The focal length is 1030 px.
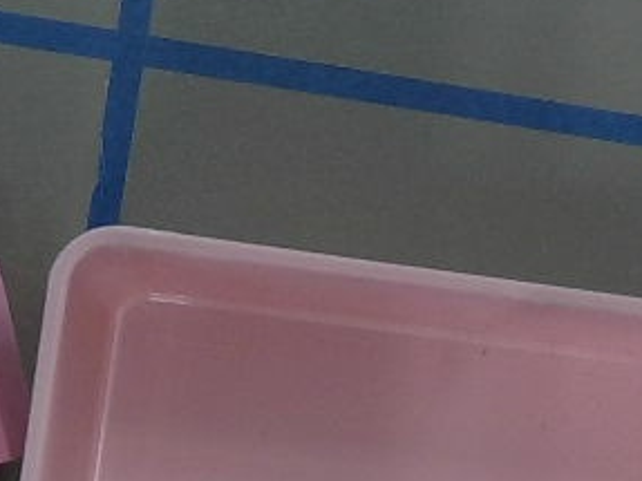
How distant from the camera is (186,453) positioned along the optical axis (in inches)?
12.82

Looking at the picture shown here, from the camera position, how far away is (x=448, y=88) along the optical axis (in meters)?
0.352

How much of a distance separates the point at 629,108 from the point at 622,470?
0.122 metres

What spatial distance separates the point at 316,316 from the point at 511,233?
0.238 ft

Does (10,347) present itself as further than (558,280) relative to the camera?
No

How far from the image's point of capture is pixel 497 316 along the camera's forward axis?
286 millimetres

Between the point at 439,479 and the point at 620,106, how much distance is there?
14.0 cm

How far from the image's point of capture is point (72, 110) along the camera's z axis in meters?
0.332

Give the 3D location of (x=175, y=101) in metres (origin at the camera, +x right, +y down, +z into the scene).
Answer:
(-0.047, -0.045, 0.337)

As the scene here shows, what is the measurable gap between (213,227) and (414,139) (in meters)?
0.073

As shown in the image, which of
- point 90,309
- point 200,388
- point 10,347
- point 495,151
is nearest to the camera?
point 90,309

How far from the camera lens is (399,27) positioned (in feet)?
1.152

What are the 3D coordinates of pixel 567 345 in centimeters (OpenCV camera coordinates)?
(7.9, 3.4, 33.9)

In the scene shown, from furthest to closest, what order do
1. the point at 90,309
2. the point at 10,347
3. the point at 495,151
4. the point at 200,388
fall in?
1. the point at 495,151
2. the point at 200,388
3. the point at 10,347
4. the point at 90,309

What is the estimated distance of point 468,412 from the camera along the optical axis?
0.341 m

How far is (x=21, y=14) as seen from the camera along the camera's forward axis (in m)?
0.332

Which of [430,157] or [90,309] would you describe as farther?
[430,157]

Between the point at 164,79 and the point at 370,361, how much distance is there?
0.113 m

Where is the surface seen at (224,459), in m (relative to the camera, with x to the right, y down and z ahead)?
(-0.031, 0.071, 0.327)

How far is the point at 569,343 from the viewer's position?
336 mm

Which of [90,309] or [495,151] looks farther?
[495,151]

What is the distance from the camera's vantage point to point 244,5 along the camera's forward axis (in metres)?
0.344

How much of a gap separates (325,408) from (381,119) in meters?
0.097
